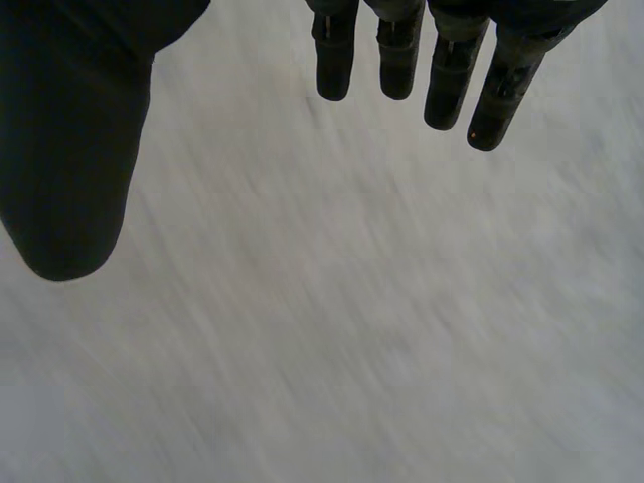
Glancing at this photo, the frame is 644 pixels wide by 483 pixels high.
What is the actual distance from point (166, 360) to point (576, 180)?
0.758m

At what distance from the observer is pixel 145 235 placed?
53.4cm

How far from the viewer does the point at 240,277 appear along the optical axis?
0.574 metres

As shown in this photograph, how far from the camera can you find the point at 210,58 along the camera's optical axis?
1.753 feet

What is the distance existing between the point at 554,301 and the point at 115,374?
75.0cm

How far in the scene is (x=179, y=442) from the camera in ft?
1.875

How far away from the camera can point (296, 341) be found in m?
0.605

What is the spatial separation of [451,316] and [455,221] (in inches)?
6.36

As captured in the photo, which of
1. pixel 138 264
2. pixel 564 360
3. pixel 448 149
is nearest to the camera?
pixel 138 264

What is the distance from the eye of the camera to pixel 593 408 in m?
0.788

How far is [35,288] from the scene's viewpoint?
0.505 m

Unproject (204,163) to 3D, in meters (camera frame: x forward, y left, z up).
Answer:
(0.546, 0.157, 0.103)

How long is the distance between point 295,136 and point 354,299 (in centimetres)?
26.5

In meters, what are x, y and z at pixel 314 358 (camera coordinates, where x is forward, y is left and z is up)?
(0.615, 0.006, -0.187)

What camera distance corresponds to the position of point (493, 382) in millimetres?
713

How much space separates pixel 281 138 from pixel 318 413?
42.8cm

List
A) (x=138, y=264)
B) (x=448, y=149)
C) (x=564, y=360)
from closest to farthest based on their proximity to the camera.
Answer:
(x=138, y=264) → (x=448, y=149) → (x=564, y=360)

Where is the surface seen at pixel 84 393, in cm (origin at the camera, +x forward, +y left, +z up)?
(53.2, 31.8, -21.1)

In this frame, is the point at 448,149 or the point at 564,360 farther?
the point at 564,360

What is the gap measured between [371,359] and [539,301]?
13.43 inches

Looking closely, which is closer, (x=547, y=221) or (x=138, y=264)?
(x=138, y=264)

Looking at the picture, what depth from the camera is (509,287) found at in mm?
703

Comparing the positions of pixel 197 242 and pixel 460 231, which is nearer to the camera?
pixel 197 242
